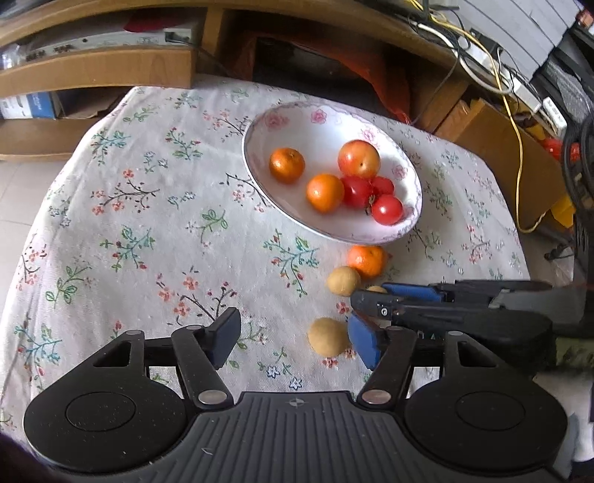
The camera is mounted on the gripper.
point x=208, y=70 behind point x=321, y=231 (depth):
12 cm
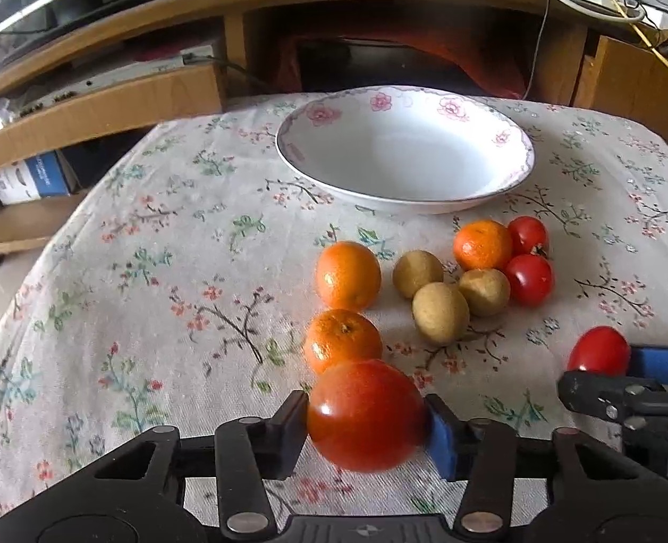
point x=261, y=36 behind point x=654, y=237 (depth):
19 cm
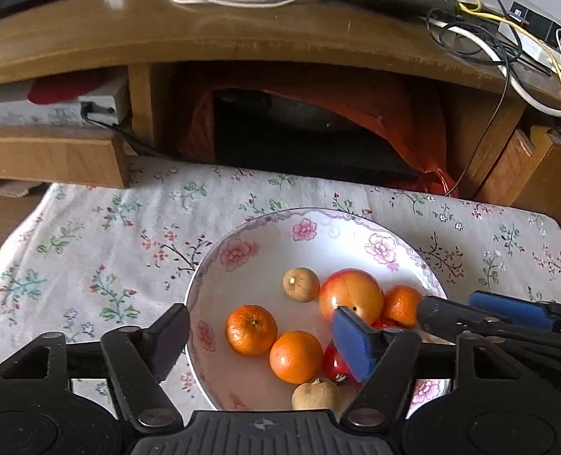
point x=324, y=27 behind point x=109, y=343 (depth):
18 cm
